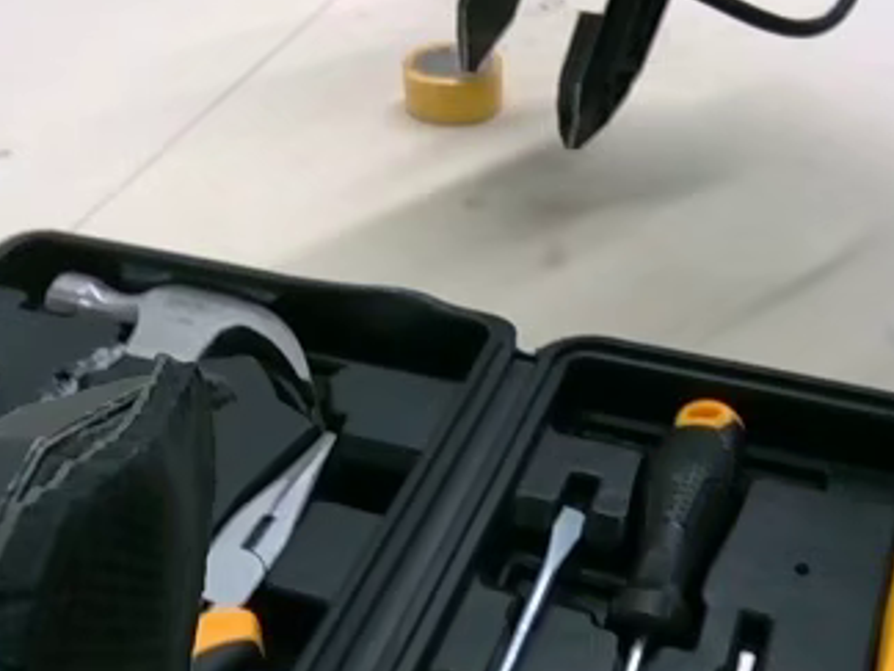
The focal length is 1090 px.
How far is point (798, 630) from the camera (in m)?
0.255
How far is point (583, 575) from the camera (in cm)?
28.1
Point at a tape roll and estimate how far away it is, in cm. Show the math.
Position in the image: (445, 95)
Edge pixels: (404, 84), (500, 84)
Size in pixels = 500 - 404 = 96 px
True size ~ 4.5 cm
Depth = focal length * true size / size in pixels = 1090 * 4.5 / 96 = 51.1 cm
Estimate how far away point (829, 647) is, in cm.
25.1
